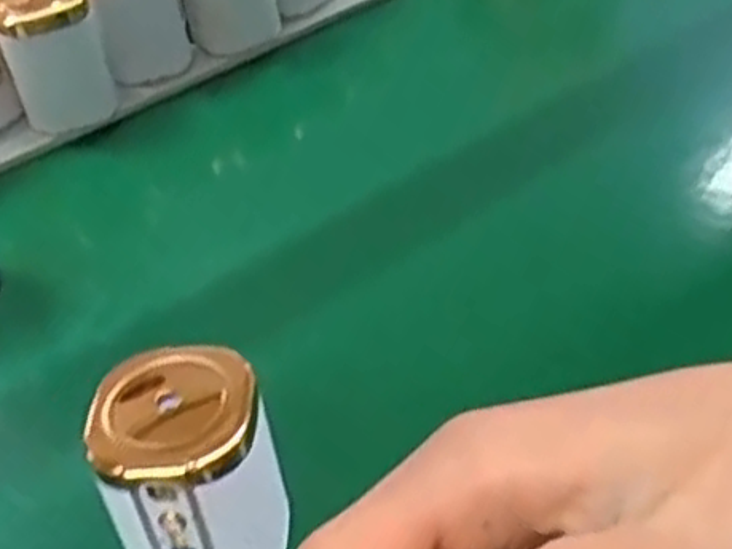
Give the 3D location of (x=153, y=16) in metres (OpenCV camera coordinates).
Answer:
(-0.129, -0.156, 0.623)

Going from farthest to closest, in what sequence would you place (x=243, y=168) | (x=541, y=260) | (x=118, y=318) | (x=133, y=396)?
1. (x=243, y=168)
2. (x=541, y=260)
3. (x=118, y=318)
4. (x=133, y=396)

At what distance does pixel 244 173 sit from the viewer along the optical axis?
71.2 centimetres

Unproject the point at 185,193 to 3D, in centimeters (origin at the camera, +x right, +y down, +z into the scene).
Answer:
(-12.0, -5.4, 68.3)

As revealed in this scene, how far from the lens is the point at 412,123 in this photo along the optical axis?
774 millimetres

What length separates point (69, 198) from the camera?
0.635 meters

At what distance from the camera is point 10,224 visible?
619 mm

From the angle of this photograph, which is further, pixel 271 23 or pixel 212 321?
pixel 271 23

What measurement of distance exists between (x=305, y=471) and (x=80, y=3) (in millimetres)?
288

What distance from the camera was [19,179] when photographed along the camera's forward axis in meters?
0.611

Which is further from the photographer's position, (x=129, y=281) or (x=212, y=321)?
(x=129, y=281)

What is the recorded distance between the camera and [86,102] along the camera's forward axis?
1.970ft

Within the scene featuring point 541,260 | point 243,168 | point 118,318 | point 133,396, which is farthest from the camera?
point 243,168

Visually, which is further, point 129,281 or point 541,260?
point 129,281

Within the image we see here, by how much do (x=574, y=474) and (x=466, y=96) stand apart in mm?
612

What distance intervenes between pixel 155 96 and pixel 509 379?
287 mm

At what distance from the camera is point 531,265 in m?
0.525

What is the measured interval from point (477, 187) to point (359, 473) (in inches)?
6.09

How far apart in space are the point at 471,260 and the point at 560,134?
108mm

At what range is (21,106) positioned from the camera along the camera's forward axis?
0.602 meters

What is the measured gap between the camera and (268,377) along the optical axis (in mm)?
498

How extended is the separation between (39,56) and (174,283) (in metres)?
0.182

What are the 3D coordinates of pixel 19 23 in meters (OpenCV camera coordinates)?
(-0.191, -0.138, 0.563)
